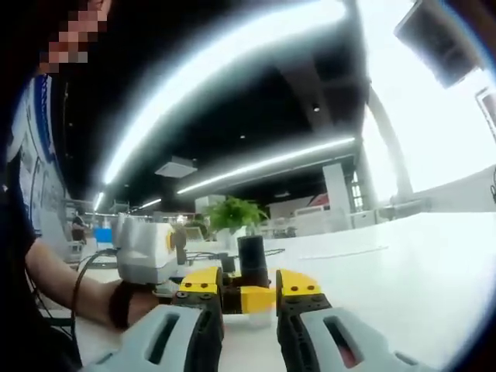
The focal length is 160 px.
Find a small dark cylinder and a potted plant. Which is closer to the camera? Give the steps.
Small dark cylinder: at (250, 246), depth ≈ 18.6 cm
Potted plant: at (235, 217), depth ≈ 89.6 cm
Compare the depths: 18.6 < 89.6
Answer: small dark cylinder
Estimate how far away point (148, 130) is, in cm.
230.9
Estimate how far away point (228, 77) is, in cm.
175.6
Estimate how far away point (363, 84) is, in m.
1.83
